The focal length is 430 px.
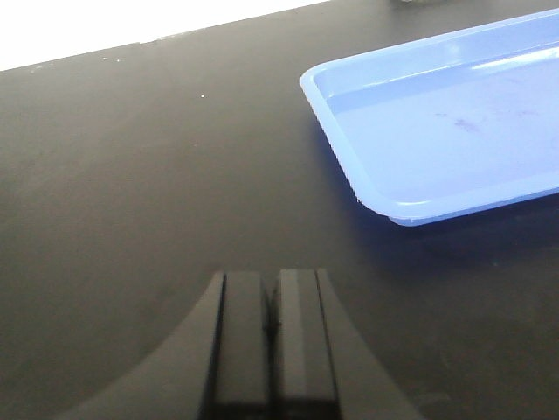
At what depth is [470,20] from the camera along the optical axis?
0.569m

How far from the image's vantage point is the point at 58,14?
2.406ft

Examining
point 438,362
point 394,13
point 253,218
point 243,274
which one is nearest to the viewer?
point 243,274

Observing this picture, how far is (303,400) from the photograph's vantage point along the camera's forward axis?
7.0 cm

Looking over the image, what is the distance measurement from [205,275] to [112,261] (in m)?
0.079

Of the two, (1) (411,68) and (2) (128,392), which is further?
(1) (411,68)

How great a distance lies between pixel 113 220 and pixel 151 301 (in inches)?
4.20

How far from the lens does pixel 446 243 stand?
275 millimetres

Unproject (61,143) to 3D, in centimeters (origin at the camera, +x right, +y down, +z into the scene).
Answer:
(-23.8, -5.4, 49.4)

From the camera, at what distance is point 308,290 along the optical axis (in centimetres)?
9.8

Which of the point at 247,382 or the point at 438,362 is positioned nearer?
the point at 247,382

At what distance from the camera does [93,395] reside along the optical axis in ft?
0.782

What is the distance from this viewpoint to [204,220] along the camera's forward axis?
33.9 centimetres

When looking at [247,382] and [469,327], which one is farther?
[469,327]

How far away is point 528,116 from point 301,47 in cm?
32.2

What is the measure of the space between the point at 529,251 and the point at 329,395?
0.238m

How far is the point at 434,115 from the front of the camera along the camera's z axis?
39.1 cm

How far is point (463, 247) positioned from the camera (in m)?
0.270

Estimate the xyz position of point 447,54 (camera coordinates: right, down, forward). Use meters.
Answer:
(0.185, -0.143, 0.454)

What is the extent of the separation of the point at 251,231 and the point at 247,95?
0.236m

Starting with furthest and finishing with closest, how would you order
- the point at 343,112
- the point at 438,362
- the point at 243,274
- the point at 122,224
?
1. the point at 343,112
2. the point at 122,224
3. the point at 438,362
4. the point at 243,274

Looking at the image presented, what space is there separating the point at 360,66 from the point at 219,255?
262 millimetres

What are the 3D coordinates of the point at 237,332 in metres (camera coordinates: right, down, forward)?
(-0.007, 0.028, 0.087)
